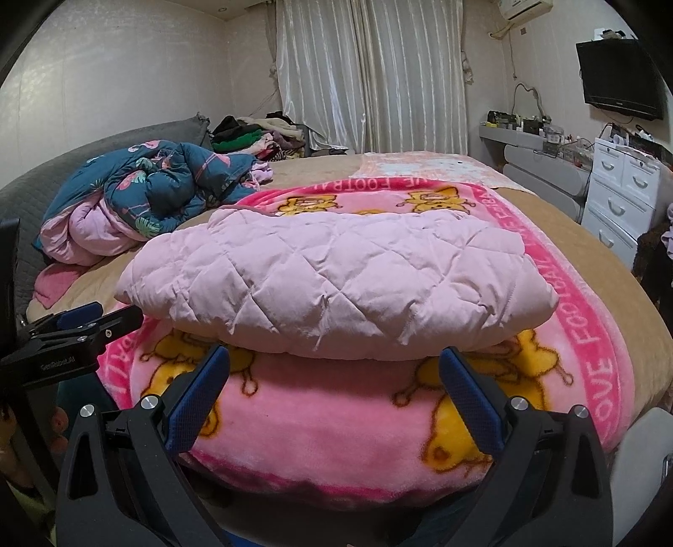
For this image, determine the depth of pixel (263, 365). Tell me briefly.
I'd estimate 31.3 centimeters.
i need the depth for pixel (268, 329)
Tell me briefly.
Its depth is about 27.1 centimeters.
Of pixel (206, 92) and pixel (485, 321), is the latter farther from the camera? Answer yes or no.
no
